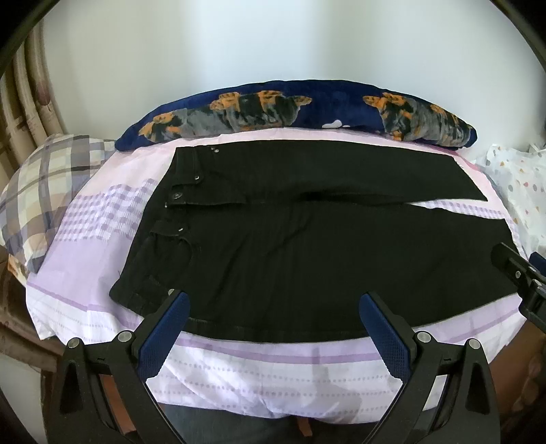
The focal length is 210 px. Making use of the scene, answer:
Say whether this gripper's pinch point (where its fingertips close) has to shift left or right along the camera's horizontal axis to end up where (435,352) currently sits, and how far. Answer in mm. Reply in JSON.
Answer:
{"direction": "right", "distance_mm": 60}

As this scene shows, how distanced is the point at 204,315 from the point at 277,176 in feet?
0.80

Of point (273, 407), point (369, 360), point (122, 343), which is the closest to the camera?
point (122, 343)

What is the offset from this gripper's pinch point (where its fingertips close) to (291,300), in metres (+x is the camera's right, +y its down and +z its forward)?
(0.020, 0.041, 0.092)

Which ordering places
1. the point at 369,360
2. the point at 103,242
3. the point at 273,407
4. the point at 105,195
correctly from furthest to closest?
1. the point at 105,195
2. the point at 103,242
3. the point at 369,360
4. the point at 273,407

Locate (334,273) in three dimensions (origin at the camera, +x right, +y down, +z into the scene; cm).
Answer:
(7.4, 5.0, 24.2)

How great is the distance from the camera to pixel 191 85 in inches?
19.36

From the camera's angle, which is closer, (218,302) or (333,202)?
(218,302)

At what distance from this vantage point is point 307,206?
0.31 meters

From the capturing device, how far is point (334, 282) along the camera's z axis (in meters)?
0.23

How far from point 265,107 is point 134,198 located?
34.1cm

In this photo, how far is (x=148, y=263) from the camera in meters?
0.24

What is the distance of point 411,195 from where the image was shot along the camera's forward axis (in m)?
0.33

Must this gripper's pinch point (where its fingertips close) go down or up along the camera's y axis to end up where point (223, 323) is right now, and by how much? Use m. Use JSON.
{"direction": "down", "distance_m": 0.063}

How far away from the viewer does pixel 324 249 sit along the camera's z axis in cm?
26.2

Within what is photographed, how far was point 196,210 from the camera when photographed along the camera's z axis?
307 millimetres

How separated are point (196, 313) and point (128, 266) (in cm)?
13.1

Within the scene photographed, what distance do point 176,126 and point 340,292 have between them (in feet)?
1.69

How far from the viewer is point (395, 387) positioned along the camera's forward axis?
0.490ft

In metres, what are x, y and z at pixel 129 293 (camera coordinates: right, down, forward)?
(-0.184, 0.079, 0.214)

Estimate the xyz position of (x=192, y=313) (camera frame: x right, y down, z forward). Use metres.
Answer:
(-0.090, 0.091, 0.210)

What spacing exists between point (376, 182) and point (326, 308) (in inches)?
9.88

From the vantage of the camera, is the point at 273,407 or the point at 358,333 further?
the point at 358,333

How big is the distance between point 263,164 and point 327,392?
14.08 inches

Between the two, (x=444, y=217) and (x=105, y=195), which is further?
(x=105, y=195)

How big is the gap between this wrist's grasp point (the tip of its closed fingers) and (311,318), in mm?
106

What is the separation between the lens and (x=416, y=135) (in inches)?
17.33
